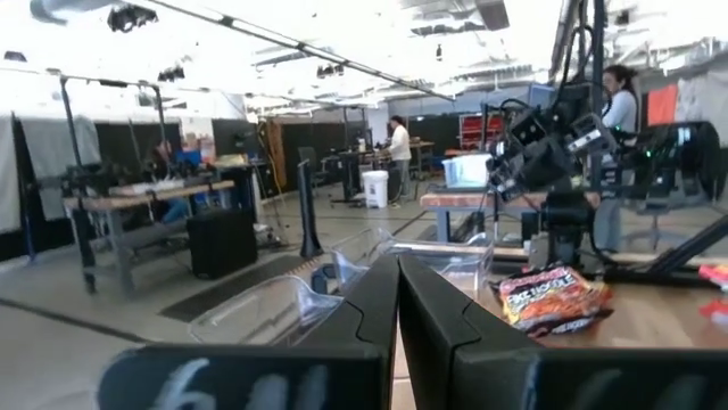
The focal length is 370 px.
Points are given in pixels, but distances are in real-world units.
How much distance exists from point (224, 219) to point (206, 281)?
590mm

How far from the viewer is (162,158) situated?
3.721 meters

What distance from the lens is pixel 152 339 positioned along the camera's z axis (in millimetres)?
2315

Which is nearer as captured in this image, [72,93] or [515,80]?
[72,93]

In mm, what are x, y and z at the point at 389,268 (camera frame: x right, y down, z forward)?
(6, 15, 93)

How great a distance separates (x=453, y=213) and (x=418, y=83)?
4272 millimetres

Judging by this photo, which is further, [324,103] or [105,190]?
[324,103]

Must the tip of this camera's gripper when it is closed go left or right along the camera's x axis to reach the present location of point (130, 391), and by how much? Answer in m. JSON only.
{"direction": "left", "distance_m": 0.033}

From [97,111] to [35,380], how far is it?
3387mm

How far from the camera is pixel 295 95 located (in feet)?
18.429

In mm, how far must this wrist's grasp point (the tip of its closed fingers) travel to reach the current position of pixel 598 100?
583

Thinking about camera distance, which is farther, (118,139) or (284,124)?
(284,124)

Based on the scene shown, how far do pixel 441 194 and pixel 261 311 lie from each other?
1.489 meters

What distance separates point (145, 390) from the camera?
0.117 feet

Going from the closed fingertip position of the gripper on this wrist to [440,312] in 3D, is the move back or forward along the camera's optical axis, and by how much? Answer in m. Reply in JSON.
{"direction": "back", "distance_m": 0.040}

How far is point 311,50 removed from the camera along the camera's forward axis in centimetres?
505.7

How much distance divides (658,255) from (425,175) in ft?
16.905

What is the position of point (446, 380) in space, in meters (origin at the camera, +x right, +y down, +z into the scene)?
(0.014, 0.030, 0.063)

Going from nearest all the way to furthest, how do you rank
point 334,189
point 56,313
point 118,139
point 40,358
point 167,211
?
point 40,358 < point 56,313 < point 167,211 < point 118,139 < point 334,189

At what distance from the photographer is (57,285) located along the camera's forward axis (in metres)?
3.503

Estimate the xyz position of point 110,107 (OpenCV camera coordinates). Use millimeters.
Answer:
(-3053, -1201, 4357)

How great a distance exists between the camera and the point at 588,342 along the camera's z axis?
474 millimetres

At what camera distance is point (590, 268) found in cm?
66.4

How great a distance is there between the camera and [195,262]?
3477mm

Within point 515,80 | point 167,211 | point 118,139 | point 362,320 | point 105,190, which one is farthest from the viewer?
point 515,80

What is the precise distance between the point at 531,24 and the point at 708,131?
358.7 centimetres

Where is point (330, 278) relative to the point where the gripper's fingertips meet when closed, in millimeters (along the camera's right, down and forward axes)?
(-80, 116, 602)
